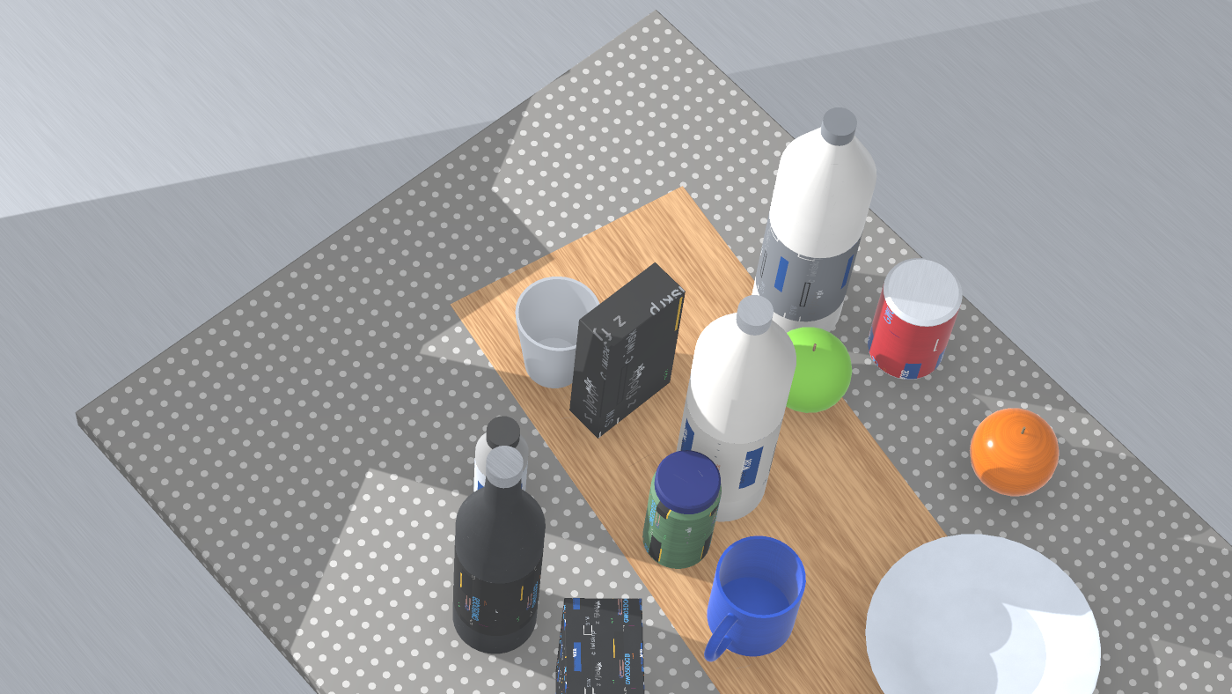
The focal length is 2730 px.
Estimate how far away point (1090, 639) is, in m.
2.470
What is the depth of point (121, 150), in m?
3.682
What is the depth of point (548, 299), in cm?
256.1
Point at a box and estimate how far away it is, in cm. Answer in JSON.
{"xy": [626, 350], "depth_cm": 244.8}
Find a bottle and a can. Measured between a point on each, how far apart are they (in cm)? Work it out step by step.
Bottle: at (739, 401), depth ≈ 232.7 cm
Can: at (914, 318), depth ≈ 252.3 cm
Gap in the image plane ≈ 18.5 cm
Depth gap = 252.3 - 232.7 = 19.6 cm
Straight-line distance = sqrt(gap in the image plane^2 + depth gap^2) = sqrt(18.5^2 + 19.6^2) = 27.0 cm
